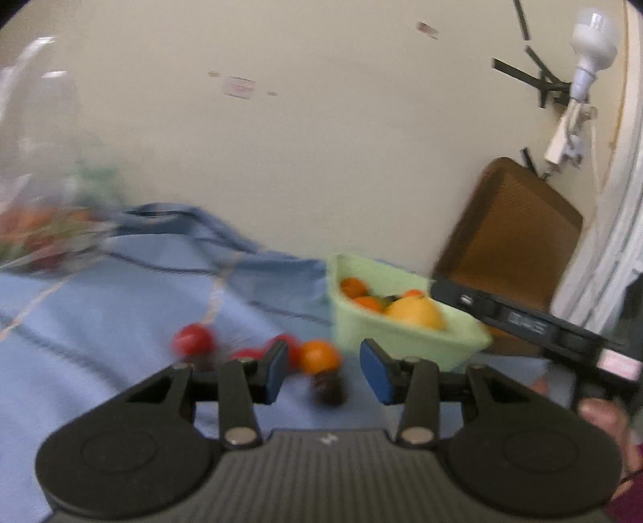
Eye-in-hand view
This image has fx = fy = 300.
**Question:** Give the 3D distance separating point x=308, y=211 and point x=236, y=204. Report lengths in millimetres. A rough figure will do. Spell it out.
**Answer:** Ninety-four millimetres.

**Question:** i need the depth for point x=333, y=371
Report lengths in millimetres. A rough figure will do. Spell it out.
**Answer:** Two hundred twelve millimetres.

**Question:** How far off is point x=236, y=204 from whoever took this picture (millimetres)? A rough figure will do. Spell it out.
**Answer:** Three hundred sixty-four millimetres.

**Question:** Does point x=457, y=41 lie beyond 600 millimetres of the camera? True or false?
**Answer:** False.

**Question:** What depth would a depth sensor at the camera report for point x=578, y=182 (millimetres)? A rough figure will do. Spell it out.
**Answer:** Four hundred twenty-nine millimetres.

